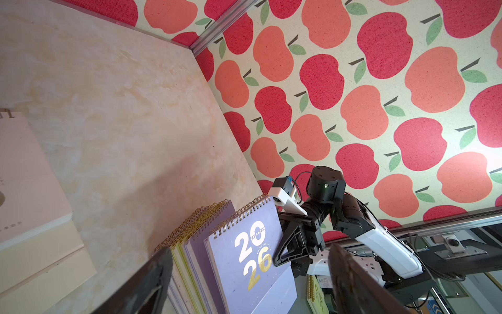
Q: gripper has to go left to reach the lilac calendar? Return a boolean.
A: False
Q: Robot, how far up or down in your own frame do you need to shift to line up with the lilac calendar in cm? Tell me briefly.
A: 21.8 cm down in the wrist view.
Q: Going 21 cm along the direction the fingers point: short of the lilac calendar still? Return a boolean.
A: False
